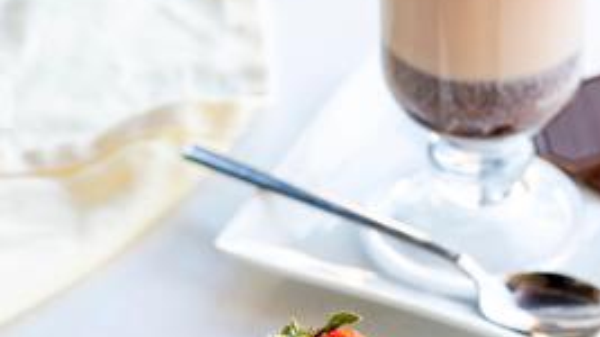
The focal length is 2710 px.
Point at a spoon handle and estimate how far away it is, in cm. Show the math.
Position in the image: (317, 201)
Edge pixels: (183, 151), (461, 257)
Apparent size = √((461 − 183)² + (257 − 151)²) = 298 px
Physical size ≈ 9.1 cm
Depth = focal length × physical size ÷ apparent size = 2710 × 9.1 ÷ 298 = 82.8 cm
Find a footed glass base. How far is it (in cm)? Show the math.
Position in the image: (479, 212)
Edge pixels: (367, 237), (578, 192)
Apparent size = √((578 − 367)² + (237 − 192)²) = 216 px
Physical size ≈ 6.7 cm
Depth = focal length × physical size ÷ apparent size = 2710 × 6.7 ÷ 216 = 84.1 cm
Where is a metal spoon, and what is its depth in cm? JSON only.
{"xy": [493, 295], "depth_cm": 79.1}
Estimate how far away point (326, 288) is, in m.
0.81
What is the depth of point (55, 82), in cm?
87.9
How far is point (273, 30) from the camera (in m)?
0.92
